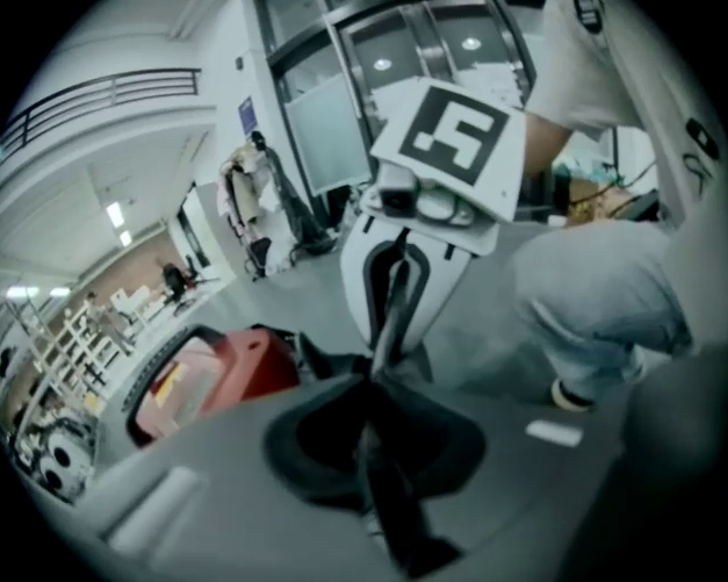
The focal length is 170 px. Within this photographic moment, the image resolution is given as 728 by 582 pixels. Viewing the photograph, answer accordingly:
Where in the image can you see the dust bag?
(394,516)

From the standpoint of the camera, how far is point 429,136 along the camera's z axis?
0.08 metres

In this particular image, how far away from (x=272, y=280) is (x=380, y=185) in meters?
1.70

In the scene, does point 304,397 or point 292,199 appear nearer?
point 304,397

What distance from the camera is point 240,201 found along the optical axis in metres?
1.55

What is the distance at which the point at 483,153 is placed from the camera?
2.68 inches

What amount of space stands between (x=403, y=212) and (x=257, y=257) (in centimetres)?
189.8

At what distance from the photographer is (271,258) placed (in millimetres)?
1673

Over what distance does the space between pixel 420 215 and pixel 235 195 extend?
2.31 meters

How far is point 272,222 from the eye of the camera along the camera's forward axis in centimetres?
173.1

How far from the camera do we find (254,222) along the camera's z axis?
5.737ft

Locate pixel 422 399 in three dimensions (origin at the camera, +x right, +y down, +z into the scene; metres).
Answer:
(0.025, 0.047, 0.067)

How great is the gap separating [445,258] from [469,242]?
0.82 inches

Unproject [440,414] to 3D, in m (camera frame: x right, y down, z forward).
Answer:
(0.028, 0.046, 0.054)

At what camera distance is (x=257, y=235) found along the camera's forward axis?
5.982ft

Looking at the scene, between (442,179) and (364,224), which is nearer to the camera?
(442,179)

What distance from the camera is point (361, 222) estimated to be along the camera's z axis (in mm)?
135

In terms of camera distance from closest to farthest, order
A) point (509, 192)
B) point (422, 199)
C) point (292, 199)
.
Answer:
1. point (509, 192)
2. point (422, 199)
3. point (292, 199)
